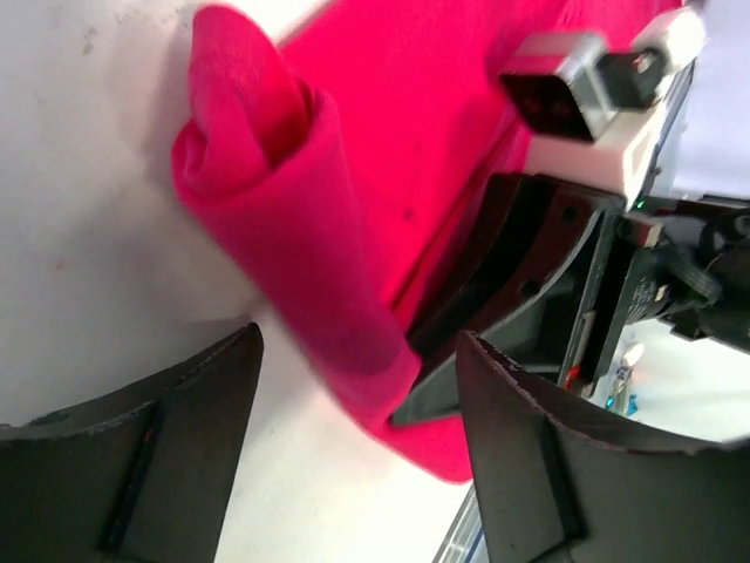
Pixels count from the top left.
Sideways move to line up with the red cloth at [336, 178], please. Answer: left: 0.4 centimetres
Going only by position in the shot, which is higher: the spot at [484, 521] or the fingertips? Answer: the fingertips
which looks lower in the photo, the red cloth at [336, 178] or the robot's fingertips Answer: the robot's fingertips
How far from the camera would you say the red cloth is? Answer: 12.0 centimetres
